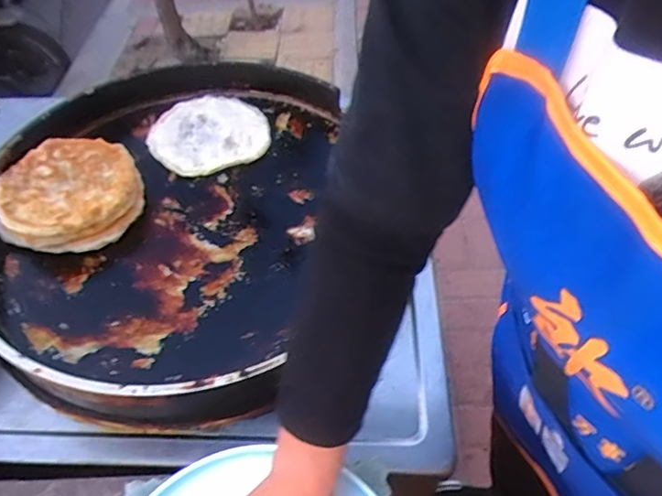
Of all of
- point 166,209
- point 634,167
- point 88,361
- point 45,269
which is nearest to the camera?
point 634,167

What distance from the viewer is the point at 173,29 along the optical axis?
7.898 ft

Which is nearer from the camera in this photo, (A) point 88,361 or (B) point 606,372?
(B) point 606,372

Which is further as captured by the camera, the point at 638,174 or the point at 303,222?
the point at 303,222

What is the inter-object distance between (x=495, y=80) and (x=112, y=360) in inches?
19.27

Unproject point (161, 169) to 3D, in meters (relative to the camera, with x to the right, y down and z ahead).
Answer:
(-0.243, -0.112, 0.754)

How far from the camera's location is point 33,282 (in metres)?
0.625

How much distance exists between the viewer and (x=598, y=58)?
0.195 metres

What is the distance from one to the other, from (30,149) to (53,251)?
16.7 centimetres

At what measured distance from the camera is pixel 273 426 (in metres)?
0.552

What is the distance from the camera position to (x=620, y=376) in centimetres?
23.4

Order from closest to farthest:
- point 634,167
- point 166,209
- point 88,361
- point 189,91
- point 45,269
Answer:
point 634,167
point 88,361
point 45,269
point 166,209
point 189,91

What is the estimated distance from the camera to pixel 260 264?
2.111 feet

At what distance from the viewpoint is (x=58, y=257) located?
64.8cm

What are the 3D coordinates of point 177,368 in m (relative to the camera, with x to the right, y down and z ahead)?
(-0.163, 0.127, 0.556)

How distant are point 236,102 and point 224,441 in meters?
0.523

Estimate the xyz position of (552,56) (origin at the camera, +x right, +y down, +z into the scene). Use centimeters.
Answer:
(8.4, -7.3, 20.4)

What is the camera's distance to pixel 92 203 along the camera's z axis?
648mm

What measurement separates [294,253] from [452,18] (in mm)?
446

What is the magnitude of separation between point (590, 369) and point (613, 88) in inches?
5.13

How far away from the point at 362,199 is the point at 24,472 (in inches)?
17.99

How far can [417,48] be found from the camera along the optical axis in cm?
24.8

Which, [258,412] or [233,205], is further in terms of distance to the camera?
[233,205]
